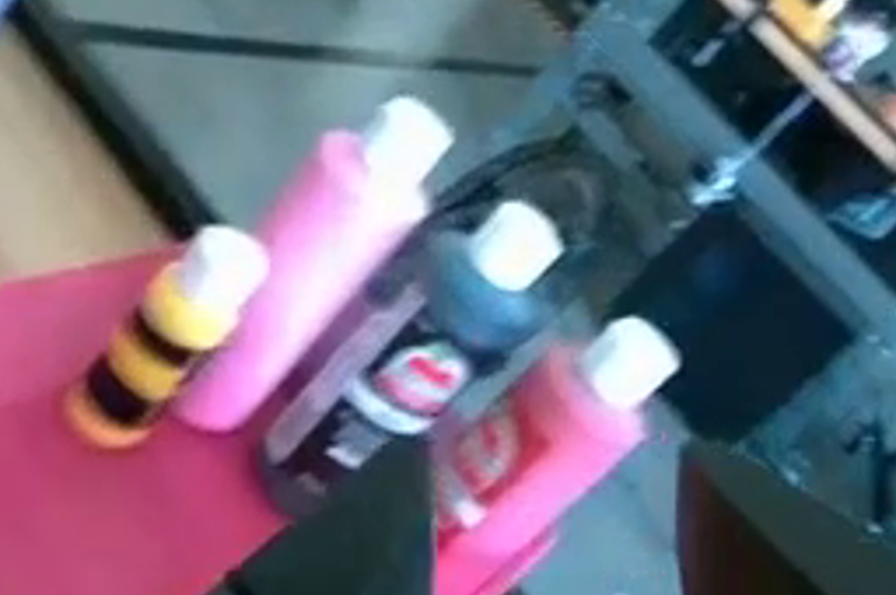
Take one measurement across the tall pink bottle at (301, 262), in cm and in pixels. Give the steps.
Actual span ≈ 4.5 cm
Opposite edges: (260, 227), (348, 302)
Apparent span = √((348 − 260)² + (302 − 227)²) = 116 px
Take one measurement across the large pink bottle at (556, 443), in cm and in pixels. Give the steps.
Actual span ≈ 4.6 cm
Opposite edges: (512, 389), (590, 484)
Apparent span = √((590 − 512)² + (484 − 389)²) = 123 px
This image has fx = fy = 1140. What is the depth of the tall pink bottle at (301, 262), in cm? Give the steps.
Distance = focal length × actual span / apparent span = 1140 × 4.5 / 116 = 44.2 cm
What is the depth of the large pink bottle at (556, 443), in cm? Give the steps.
Distance = focal length × actual span / apparent span = 1140 × 4.6 / 123 = 42.6 cm
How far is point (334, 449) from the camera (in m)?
0.460
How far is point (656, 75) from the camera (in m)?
3.115
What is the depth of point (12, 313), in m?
0.383
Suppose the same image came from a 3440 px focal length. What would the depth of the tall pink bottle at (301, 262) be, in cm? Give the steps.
Distance = focal length × actual span / apparent span = 3440 × 4.5 / 116 = 133.4 cm
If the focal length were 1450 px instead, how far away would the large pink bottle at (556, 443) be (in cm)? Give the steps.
Distance = focal length × actual span / apparent span = 1450 × 4.6 / 123 = 54.2 cm
